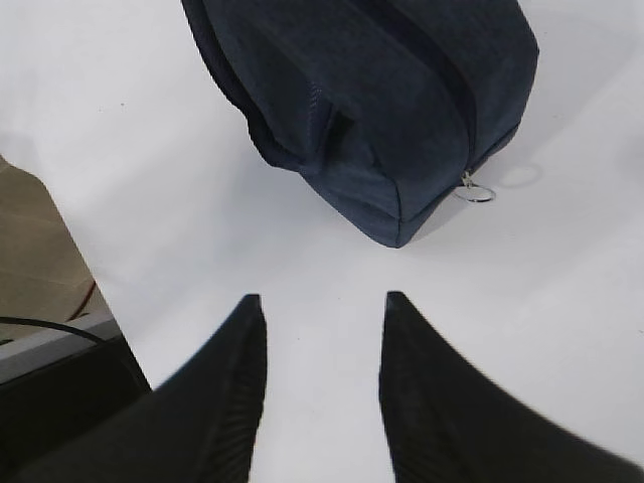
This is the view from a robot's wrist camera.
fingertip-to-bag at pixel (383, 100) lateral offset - 3cm to the right
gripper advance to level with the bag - 14cm
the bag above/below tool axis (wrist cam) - 3cm up
